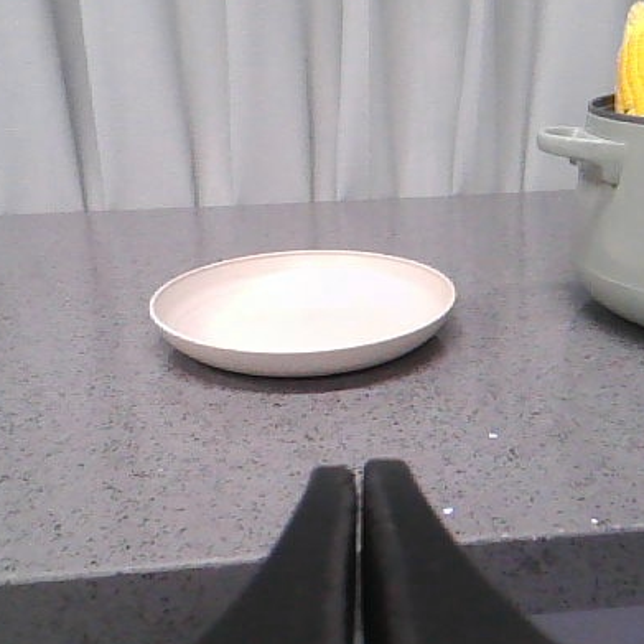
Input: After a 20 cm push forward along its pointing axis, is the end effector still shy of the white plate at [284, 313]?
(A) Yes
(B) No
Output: (A) Yes
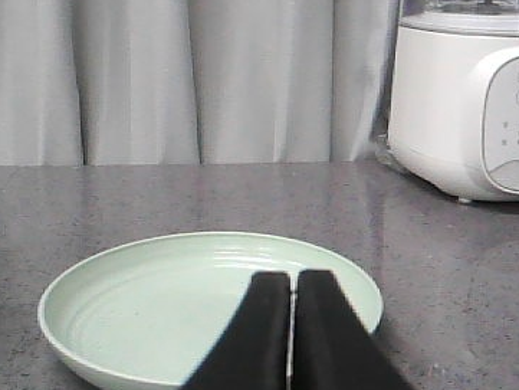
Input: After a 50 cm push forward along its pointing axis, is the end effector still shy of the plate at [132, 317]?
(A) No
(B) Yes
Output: (A) No
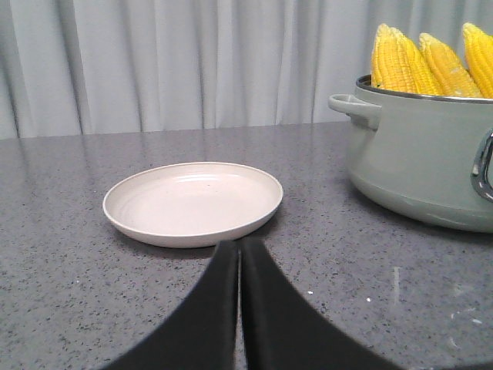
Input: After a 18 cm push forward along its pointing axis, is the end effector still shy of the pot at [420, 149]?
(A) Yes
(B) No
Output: (A) Yes
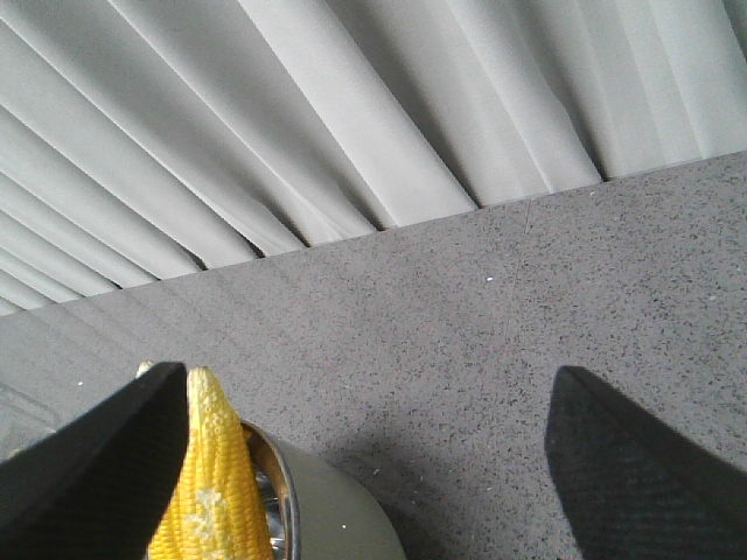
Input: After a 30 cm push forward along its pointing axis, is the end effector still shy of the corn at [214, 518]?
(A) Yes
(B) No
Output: (B) No
